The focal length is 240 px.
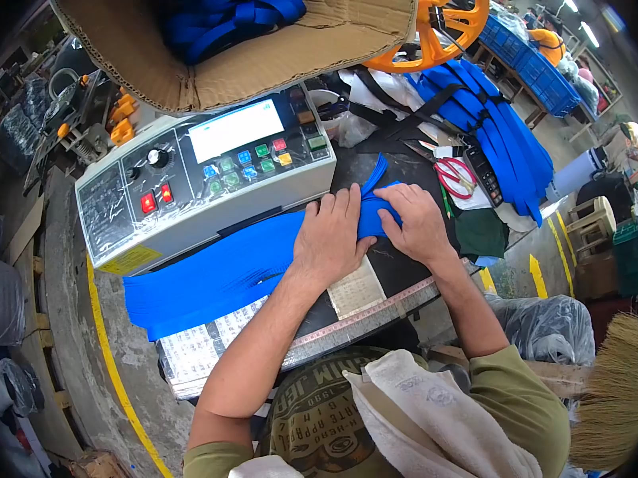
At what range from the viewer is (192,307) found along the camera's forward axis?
1.102 ft

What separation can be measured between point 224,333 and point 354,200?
307 mm

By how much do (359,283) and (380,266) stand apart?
0.049 meters

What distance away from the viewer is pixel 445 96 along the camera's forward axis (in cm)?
46.0

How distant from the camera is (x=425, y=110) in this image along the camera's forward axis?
0.478 m

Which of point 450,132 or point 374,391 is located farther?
point 450,132

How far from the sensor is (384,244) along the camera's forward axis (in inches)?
16.40

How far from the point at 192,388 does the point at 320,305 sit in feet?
0.901

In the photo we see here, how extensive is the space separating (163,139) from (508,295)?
160.0 centimetres

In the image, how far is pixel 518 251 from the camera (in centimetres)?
111.7

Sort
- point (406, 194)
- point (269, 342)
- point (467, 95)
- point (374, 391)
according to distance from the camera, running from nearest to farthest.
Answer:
point (374, 391), point (269, 342), point (406, 194), point (467, 95)

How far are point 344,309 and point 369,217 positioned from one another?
15.9cm

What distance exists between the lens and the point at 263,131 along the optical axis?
0.963ft

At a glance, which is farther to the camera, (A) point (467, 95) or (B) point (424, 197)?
(A) point (467, 95)

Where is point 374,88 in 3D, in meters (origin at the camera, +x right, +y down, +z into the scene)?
(0.136, -0.368, 0.503)

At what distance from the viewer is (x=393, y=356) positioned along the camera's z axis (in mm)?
242

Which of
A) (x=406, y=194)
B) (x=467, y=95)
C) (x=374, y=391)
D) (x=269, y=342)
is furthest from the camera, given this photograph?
(x=467, y=95)

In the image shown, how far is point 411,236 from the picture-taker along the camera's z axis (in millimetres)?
362

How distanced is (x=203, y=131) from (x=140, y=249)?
0.190 metres

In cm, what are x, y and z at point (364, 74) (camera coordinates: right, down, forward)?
(11.4, -41.4, 50.1)

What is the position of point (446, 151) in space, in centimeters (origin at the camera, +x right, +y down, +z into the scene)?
(28.5, -19.9, 46.9)

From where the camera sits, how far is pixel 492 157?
41.5 centimetres
